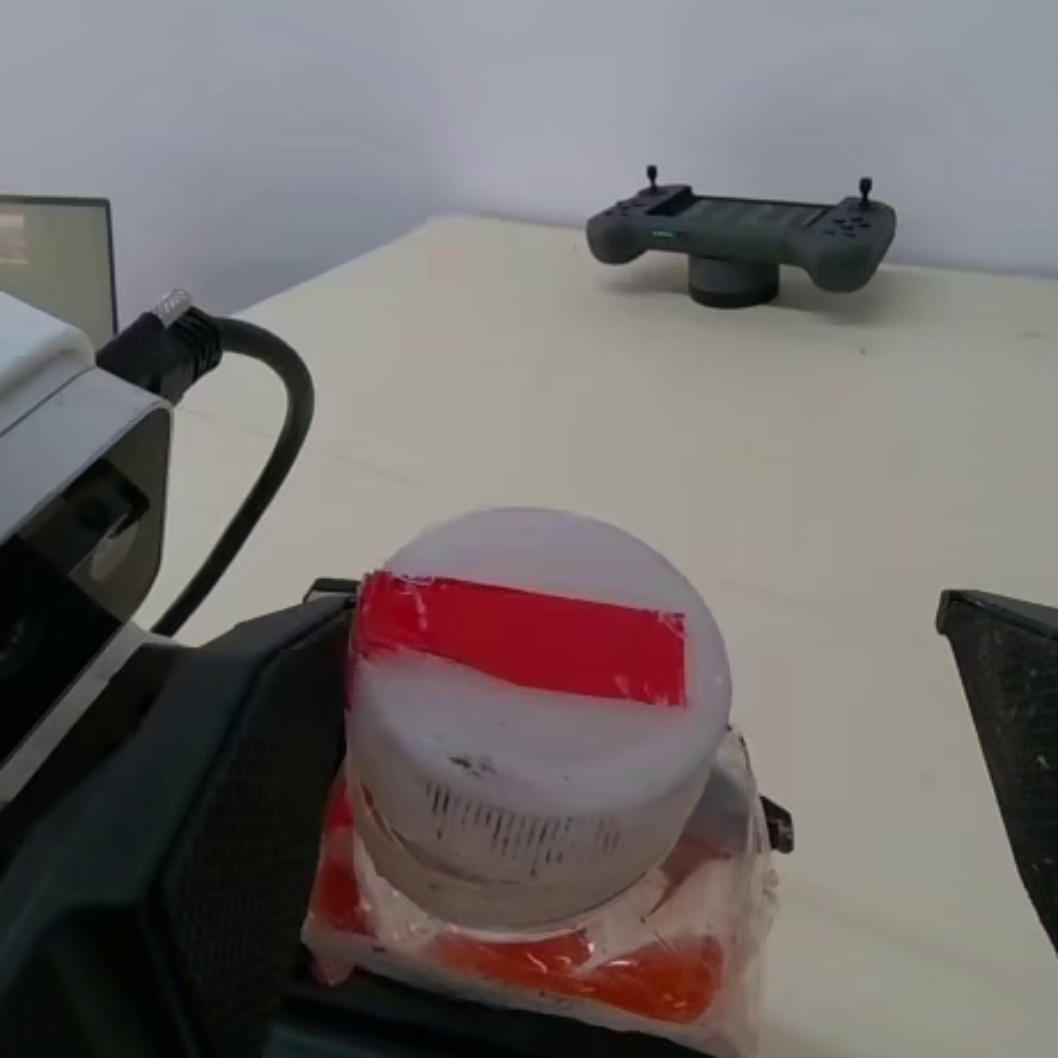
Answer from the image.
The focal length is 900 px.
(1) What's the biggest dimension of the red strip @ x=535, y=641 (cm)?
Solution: about 3.3 cm
